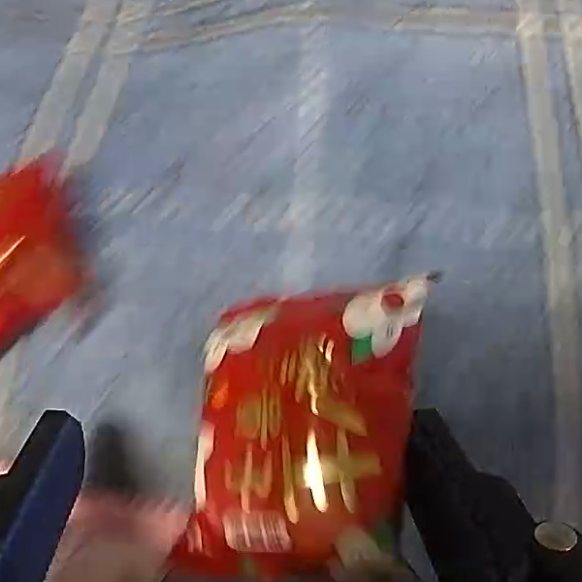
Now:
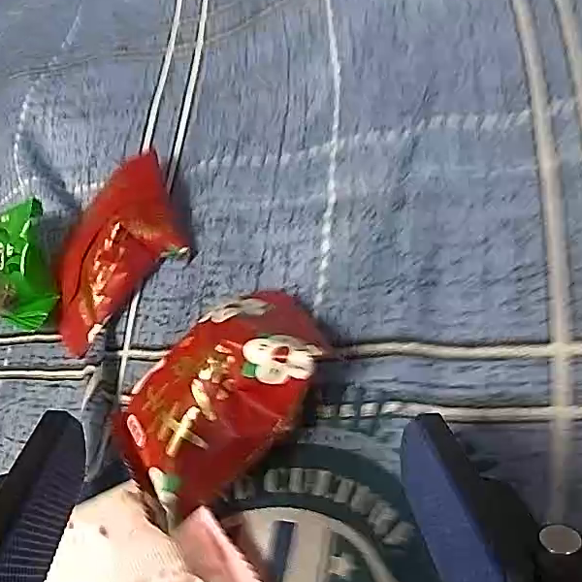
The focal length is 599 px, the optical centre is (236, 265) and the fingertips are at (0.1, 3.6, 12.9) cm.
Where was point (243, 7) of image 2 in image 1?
[195, 14]
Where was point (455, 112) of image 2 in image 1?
[459, 202]
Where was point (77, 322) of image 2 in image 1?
out of view
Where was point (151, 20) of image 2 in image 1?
[68, 0]
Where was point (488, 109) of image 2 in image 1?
[498, 209]
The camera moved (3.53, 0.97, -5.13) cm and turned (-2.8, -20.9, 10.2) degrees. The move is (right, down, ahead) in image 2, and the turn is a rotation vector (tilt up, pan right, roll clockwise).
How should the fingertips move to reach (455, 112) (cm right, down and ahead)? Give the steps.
Match in image 1: (459, 202)
Lens distortion: noticeable, but triangulation still works here
Corrected for the turn = (459, 202) rotated by (2.8, 20.9, -10.2) degrees = (741, 82)
Shift in x = 741 - 455 = 286 px
Pixels from centre = 741 - 236 = 505 px
Depth = (focal length · move right - pixels from centre · move ahead) / shift = (599 · 3.53 - 505 · (-5.13)) / 286 = (2114.47 - (-2590.65)) / 286 = 4705.12 / 286 = 16.5 cm
Right of the camera ≈ 6.4 cm
Down from the camera ≈ -4.5 cm
From the fingertips = (right, down, depth) - fingertips = (6.4, -4.5, 16.5) - (0.1, 3.6, 12.9) = (6.3, -8.1, 3.6) cm
Would the fingertips close on that exact spot? no
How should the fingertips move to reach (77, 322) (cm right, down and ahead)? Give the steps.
Match in image 1: out of view, so can't triangulate
Depth ≈ 20.5 cm
Right of the camera ≈ -5.6 cm
Down from the camera ≈ 2.0 cm
From the fingertips = (right, down, depth) - fingertips = (-5.6, 2.0, 20.5) - (0.1, 3.6, 12.9) = (-5.7, -1.6, 7.6) cm
Would the fingertips close on that exact spot? no
